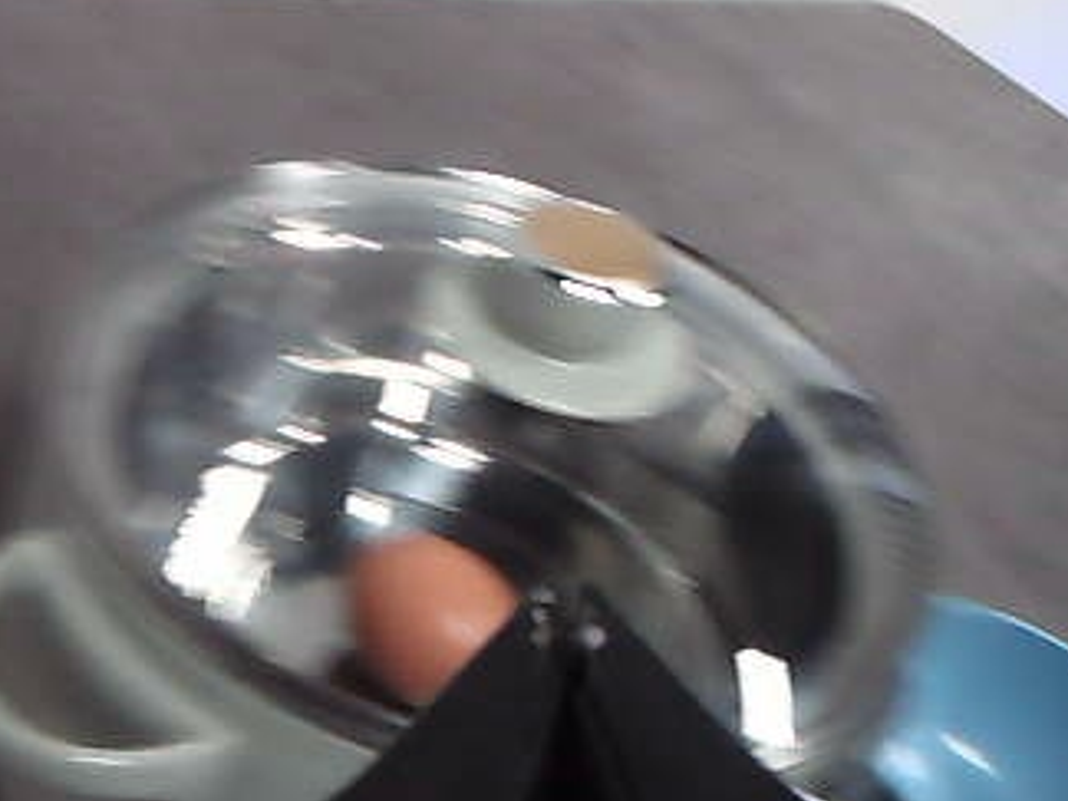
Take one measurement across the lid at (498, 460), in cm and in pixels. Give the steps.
Real size ≈ 23.5 cm
Edge pixels: (51, 432), (913, 486)
Apparent size = √((913 - 51)² + (486 - 432)²) = 864 px
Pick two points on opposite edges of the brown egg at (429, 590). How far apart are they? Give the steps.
Real size ≈ 4.1 cm
Edge pixels: (363, 660), (467, 550)
Apparent size = √((467 - 363)² + (660 - 550)²) = 151 px
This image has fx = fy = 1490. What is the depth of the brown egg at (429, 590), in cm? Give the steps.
Depth = focal length · real size / apparent size = 1490 · 4.1 / 151 = 40.5 cm
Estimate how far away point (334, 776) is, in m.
0.304
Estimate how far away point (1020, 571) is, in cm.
64.0
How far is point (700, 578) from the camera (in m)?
0.485
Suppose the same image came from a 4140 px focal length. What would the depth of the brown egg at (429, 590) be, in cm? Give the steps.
Depth = focal length · real size / apparent size = 4140 · 4.1 / 151 = 112.4 cm
